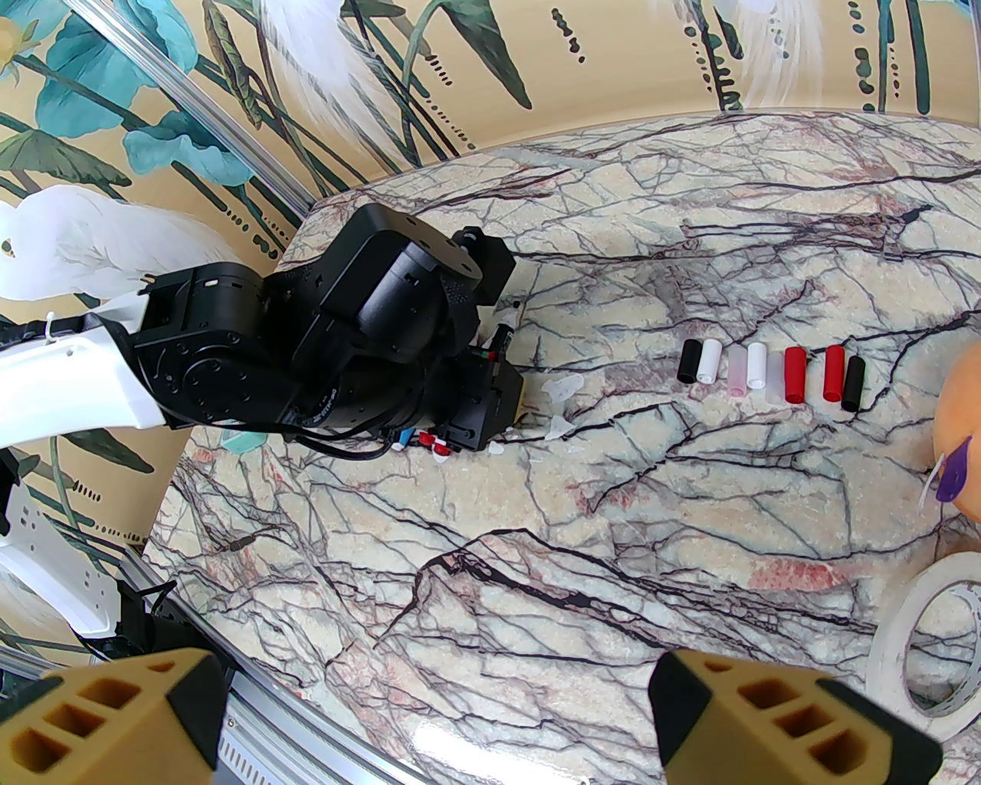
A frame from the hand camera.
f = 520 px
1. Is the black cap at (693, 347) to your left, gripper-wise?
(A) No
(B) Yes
A
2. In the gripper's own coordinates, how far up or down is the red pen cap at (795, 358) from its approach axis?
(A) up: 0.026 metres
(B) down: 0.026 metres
B
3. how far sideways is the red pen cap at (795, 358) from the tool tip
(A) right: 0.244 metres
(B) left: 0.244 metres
A
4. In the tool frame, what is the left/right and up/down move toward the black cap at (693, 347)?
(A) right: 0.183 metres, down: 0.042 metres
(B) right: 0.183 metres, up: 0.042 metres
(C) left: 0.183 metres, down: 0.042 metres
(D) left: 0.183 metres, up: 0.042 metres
A
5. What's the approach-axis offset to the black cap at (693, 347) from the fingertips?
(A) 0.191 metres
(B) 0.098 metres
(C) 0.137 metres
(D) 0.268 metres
D
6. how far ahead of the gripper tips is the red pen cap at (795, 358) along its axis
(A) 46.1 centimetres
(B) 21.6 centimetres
B
